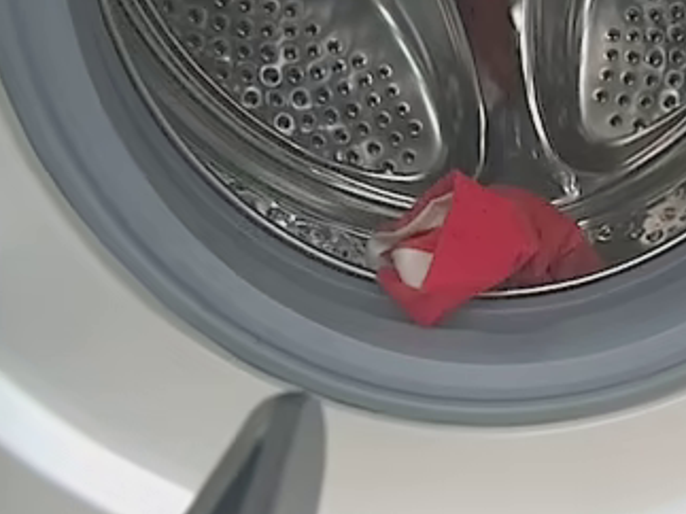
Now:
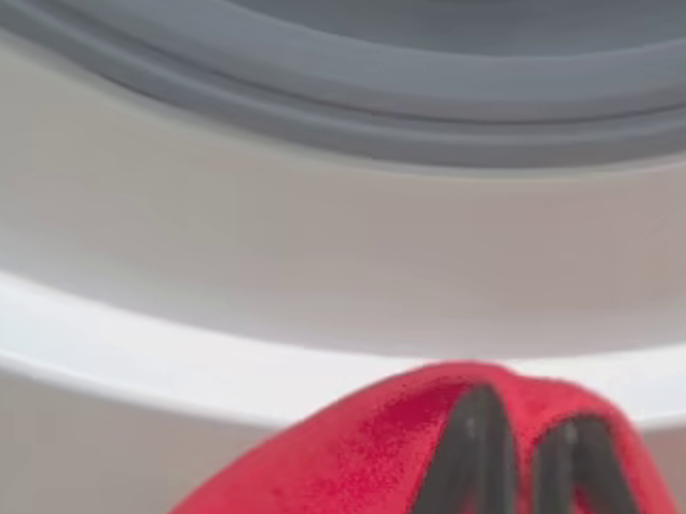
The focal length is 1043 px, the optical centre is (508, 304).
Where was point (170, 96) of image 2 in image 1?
[368, 403]
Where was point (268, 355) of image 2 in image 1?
out of view
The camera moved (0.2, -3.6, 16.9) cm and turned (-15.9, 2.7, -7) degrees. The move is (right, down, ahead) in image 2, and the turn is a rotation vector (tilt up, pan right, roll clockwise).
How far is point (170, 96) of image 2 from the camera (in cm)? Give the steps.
Same point in image 1: (368, 403)
Lens distortion: small
Without the rotation = (368, 403) rotated by (15.9, -2.7, 7) degrees = (322, 90)
Disparity in x = 322 - 170 = 152 px
Pixels from centre = 322 - 508 = -186 px
Depth = (focal length * move right - pixels from centre * move ahead) / disparity = (1043 * 0.2 - (-186) * 16.9) / 152 = (208.6 - (-3143.4)) / 152 = 3352 / 152 = 22.1 cm
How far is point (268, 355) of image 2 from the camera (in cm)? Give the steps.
Same point in image 1: out of view, so can't triangulate
Depth ~ 26.2 cm
